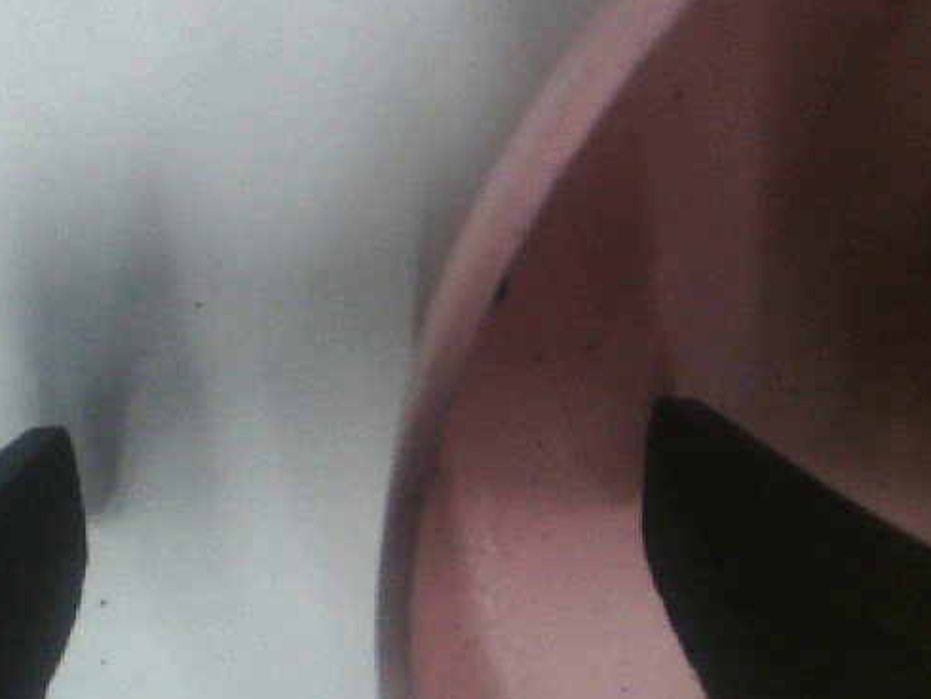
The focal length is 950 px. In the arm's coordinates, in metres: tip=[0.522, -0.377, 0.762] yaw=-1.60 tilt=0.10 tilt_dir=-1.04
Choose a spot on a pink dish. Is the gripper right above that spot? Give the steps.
Pink dish: pixel (534, 291)
Where the gripper would land: (340, 460)
Gap right in the image ≈ 0.023 m
Gap up in the image ≈ 0.025 m
Image right, in the arm's axes = (cos(yaw), sin(yaw)) = (cos(-1.60), sin(-1.60)) = (-0.029, -1.000)
Image up, in the arm's axes = (-sin(yaw), cos(yaw)) = (1.000, -0.029)
Move = gap right × image right + gap up × image up = 0.023 × (-0.029, -1.000) + 0.025 × (1.000, -0.029) = (0.024, -0.024) m
New position = tip + move = (0.522, -0.377) + (0.024, -0.024) = (0.546, -0.401) m
Length of the move = √(0.024² + (-0.024)²) = 0.034 m
Lined up (within 0.02 m)? 0.034 ≥ 0.02, so no
